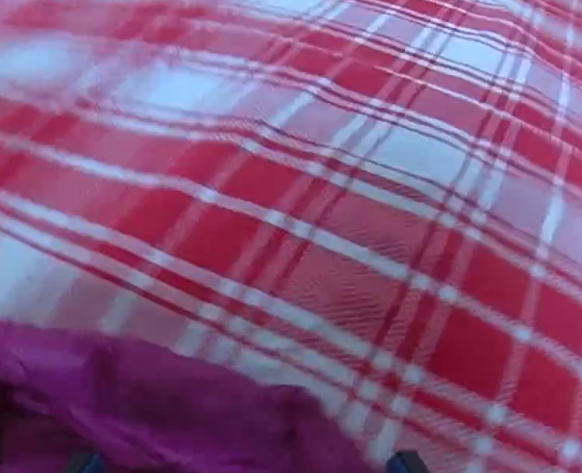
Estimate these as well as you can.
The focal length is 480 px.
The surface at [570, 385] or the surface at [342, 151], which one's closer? The surface at [570, 385]
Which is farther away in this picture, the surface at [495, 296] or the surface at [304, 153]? The surface at [304, 153]
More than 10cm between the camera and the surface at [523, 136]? Yes
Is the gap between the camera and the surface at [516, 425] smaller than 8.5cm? No
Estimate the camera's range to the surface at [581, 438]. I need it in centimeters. 16.6cm
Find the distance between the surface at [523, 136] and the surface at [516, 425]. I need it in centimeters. 19.5cm
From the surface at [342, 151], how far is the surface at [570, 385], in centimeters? 16.6cm
